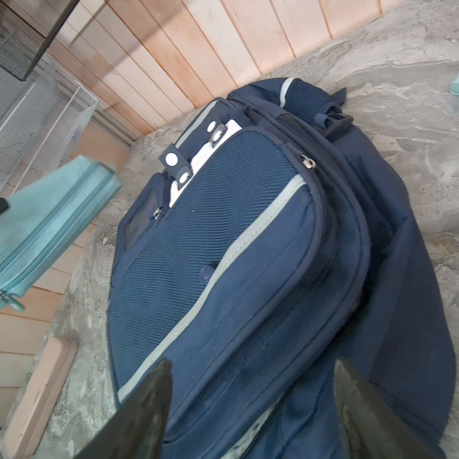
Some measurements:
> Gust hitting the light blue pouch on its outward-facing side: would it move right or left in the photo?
right
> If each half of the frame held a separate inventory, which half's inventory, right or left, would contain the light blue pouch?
left
